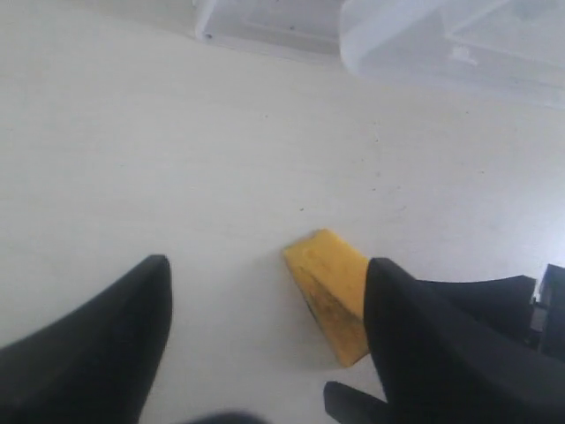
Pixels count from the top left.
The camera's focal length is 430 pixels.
Q: Tell me the distance between the camera and the surface at x=316, y=192. Roughly is fine. Answer in a sentence.
A: The surface at x=316, y=192 has a depth from the camera of 269 mm.
Q: How far away does the surface at x=309, y=192 sit from the point where this was shot? Roughly is fine. Tell me briefly.
A: The surface at x=309, y=192 is at a depth of 267 mm.
Q: Give me the direct distance from the surface at x=177, y=88 to the surface at x=86, y=352. Roughly is fine. Answer in a sentence.
A: The estimated distance from the surface at x=86, y=352 to the surface at x=177, y=88 is 205 mm.
Q: Could you work out the distance between the surface at x=309, y=192 and the surface at x=316, y=192? Roughly is fine. Answer in a sentence.
A: From the surface at x=309, y=192 to the surface at x=316, y=192 it is 5 mm.
Q: From the camera, how far is the surface at x=86, y=352? Roughly is fine. Answer in a sentence.
A: Measured from the camera, the surface at x=86, y=352 is 68 mm away.
Q: Measure how far the surface at x=475, y=337 and the surface at x=131, y=200 are from each other. Roughly is fine. Answer in a sentence.
A: Taking depth into account, the surface at x=475, y=337 and the surface at x=131, y=200 are 185 mm apart.
